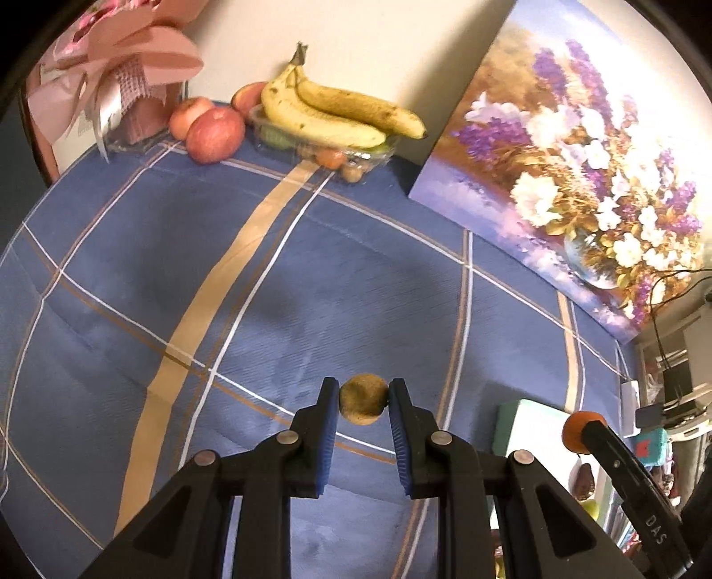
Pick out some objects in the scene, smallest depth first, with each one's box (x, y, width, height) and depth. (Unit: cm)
1. yellow banana: [261, 43, 125, 105], 24.3 cm
2. yellow banana: [295, 65, 132, 74], 25.8 cm
3. green fruit: [259, 125, 36, 26], 27.4 cm
4. green fruit: [364, 142, 28, 14], 28.2 cm
5. clear plastic fruit bowl: [250, 105, 148, 78], 29.7 cm

